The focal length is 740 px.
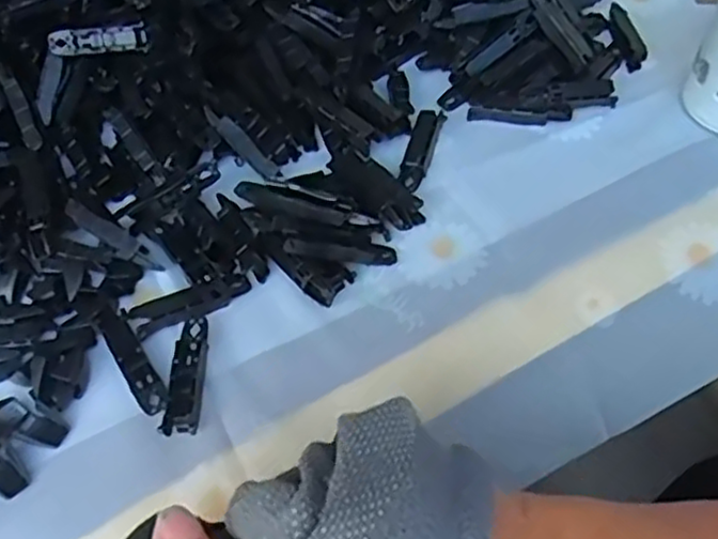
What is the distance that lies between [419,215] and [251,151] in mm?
110

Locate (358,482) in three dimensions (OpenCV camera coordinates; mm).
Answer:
(0, 70, 242)

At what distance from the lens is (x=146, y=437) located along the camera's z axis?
0.358m

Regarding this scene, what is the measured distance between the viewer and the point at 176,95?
47.9 centimetres

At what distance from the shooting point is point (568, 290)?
399 mm

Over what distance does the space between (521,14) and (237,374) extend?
298 millimetres

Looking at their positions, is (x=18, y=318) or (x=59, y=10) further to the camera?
(x=59, y=10)

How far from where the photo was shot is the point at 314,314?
399 millimetres

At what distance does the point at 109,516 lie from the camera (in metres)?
0.340

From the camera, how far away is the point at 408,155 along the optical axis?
1.486 ft

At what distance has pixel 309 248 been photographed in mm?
402

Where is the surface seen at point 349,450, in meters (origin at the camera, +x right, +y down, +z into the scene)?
(-0.003, 0.062, 0.254)

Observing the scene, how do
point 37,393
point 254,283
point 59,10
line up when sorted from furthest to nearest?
point 59,10 > point 254,283 > point 37,393

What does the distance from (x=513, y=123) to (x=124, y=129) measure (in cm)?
24.6

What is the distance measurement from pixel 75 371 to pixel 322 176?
0.580 ft

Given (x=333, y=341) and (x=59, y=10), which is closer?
(x=333, y=341)

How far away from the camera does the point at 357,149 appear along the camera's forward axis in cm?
45.4

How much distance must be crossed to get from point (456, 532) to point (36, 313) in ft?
0.869

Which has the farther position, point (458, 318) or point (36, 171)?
point (36, 171)

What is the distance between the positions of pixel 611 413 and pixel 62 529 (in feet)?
0.912

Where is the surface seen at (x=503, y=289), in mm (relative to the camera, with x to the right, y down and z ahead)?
(78, 11, 402)

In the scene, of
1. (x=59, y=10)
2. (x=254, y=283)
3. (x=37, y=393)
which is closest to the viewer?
(x=37, y=393)

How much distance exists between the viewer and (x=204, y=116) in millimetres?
457
